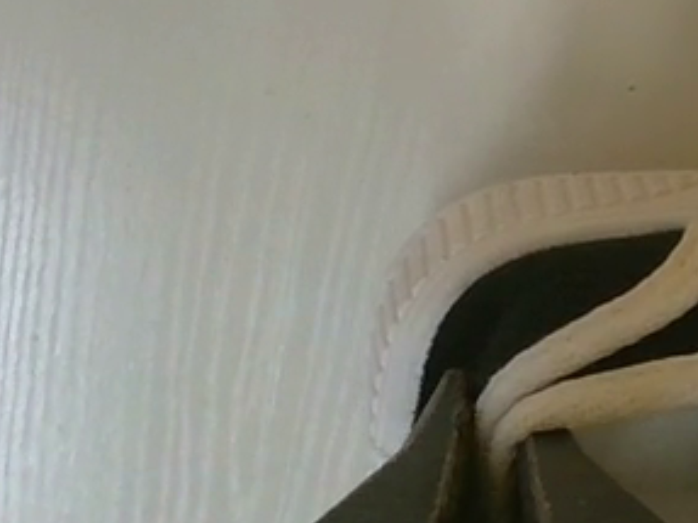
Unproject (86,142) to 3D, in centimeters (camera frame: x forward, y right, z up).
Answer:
(20.6, -5.3, 2.4)

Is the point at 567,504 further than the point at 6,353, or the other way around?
the point at 6,353

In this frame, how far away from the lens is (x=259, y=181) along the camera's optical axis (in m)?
0.208

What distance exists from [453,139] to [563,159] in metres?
0.025

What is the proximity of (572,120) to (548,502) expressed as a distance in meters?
0.129

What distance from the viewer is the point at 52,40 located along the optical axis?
20.2 centimetres

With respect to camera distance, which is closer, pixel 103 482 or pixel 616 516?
pixel 616 516

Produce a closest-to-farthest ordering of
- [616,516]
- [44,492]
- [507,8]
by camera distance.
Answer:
[616,516]
[507,8]
[44,492]

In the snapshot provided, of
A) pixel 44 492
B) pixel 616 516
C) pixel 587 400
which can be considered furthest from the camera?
pixel 44 492

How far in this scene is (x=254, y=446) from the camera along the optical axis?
0.720 feet

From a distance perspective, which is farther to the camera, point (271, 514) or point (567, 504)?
point (271, 514)

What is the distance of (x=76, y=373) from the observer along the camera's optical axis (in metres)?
0.216

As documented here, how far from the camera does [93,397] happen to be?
0.711ft

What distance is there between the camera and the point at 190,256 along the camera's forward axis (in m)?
0.211

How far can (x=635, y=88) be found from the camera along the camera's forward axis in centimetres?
20.4

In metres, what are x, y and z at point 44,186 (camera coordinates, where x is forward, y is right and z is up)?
(0.208, -0.061, 0.016)

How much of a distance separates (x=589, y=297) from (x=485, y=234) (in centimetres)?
2.4

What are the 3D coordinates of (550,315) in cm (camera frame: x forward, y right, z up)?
(13.6, 2.9, -0.8)

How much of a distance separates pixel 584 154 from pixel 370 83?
5.0cm

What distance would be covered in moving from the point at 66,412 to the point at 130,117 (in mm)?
65

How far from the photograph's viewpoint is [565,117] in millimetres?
205

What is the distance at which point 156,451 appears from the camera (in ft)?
0.719
